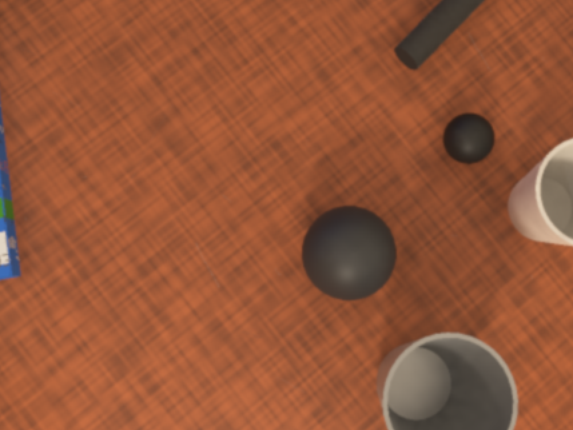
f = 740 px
Query: distance camera the cup @ column 448, row 401
Result: It's 22.1 in away.
Query: distance camera the spot at pixel column 440, row 425
Result: It's 21.2 in away.
Query: distance camera the ball @ column 469, row 138
Result: It's 21.7 in away.
